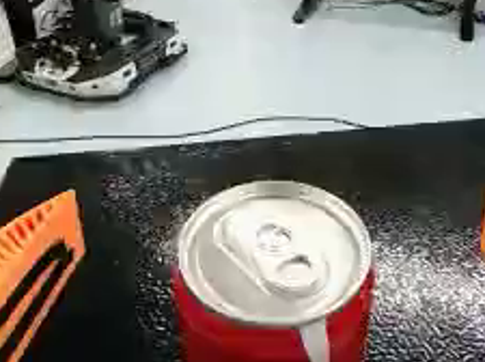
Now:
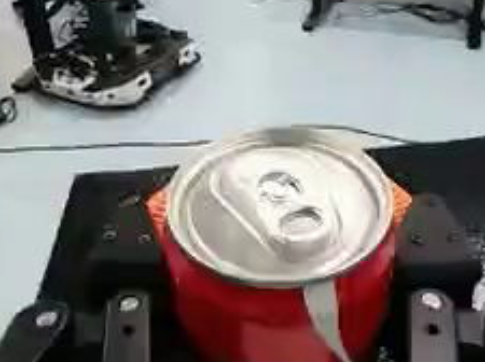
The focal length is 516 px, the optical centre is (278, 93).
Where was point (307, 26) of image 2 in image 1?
[298, 18]
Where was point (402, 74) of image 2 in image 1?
[393, 66]
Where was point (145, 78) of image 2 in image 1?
[130, 69]
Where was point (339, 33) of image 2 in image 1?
[330, 25]
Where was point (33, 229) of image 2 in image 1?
hidden
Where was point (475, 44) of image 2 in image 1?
[468, 36]
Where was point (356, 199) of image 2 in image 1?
moved
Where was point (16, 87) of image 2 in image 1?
out of view
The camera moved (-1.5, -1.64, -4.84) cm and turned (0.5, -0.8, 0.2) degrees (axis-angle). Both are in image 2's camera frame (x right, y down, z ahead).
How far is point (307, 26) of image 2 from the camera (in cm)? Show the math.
Match in image 1: (298, 18)
Lens distortion: small
Corrected for the turn = (298, 18) rotated by (-0.5, 0.8, -0.2) degrees = (305, 22)
Disparity in y = 22 - 26 = -4 px, too small to triangulate
Estimated depth ≈ 280.1 cm
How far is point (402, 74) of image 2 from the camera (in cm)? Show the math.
Match in image 1: (393, 66)
Lens distortion: small
Corrected for the turn = (393, 66) rotated by (-0.5, 0.8, -0.2) degrees = (400, 70)
Disparity in y = 70 - 74 = -4 px, too small to triangulate
Estimated depth ≈ 236.9 cm
